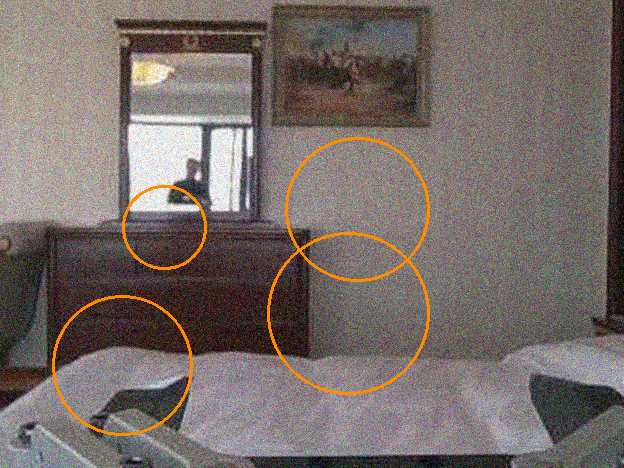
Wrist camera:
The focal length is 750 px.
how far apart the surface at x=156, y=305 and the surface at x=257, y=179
80 centimetres.

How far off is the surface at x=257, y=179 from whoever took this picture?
359 centimetres.

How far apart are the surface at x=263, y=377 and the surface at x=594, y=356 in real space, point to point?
69 centimetres.

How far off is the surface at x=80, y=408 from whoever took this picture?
132 centimetres.

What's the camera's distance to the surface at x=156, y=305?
318 centimetres.

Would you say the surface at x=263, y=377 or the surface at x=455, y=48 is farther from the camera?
The surface at x=455, y=48.

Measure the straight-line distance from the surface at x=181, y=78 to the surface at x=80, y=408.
248 centimetres.

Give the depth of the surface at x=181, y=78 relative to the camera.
356 centimetres.

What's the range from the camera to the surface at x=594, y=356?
156 centimetres.

